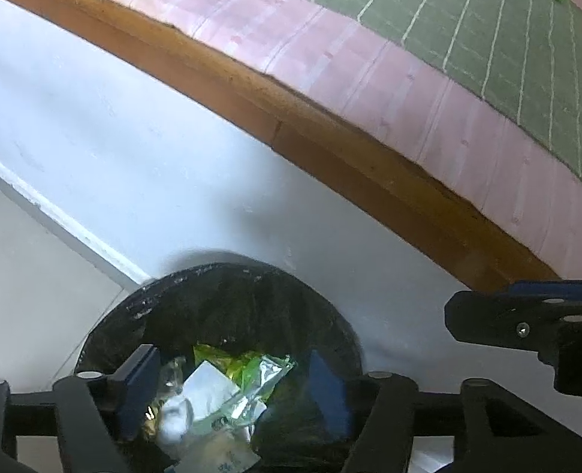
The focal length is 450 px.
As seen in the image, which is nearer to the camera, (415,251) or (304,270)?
(415,251)

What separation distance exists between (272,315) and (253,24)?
1.134 ft

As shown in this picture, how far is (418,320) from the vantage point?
38.2 cm

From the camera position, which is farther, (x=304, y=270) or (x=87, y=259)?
(x=87, y=259)

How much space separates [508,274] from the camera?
23.5cm

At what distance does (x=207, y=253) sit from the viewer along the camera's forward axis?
52.5 cm

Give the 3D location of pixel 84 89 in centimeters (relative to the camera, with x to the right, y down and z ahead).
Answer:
(-18.9, -14.0, 37.0)

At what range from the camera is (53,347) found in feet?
2.311

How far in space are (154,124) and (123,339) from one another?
0.210 meters

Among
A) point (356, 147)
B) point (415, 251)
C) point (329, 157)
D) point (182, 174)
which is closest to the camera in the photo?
point (356, 147)

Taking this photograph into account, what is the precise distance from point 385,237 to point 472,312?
0.169 metres

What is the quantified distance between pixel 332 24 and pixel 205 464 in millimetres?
495

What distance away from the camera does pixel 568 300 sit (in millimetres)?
112

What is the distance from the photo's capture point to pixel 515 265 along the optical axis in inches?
9.03

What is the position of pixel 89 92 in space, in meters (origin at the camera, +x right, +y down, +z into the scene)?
(-0.183, -0.136, 0.370)

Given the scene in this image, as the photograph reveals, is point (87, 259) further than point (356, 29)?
Yes

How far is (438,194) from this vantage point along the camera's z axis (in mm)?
225

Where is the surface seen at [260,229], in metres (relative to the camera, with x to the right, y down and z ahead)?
(-0.028, -0.007, 0.414)

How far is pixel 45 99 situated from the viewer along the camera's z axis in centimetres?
42.8

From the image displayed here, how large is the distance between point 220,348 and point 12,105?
1.402 ft

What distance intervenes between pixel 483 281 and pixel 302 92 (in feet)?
0.525

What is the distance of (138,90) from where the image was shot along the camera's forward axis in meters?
0.328

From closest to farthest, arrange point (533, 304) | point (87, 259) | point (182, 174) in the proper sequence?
point (533, 304) < point (182, 174) < point (87, 259)
